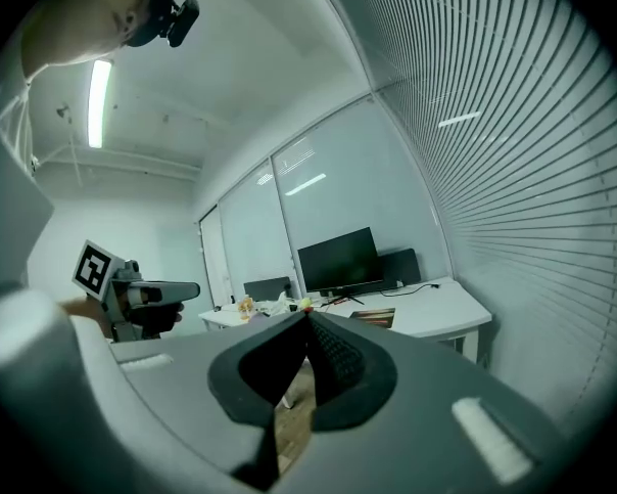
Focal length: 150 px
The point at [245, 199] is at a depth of 5.9 ft.
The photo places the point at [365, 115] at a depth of 3.2 ft.
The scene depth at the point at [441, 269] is 2.7 ft.
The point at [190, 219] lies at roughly 8.6 ft from the camera.
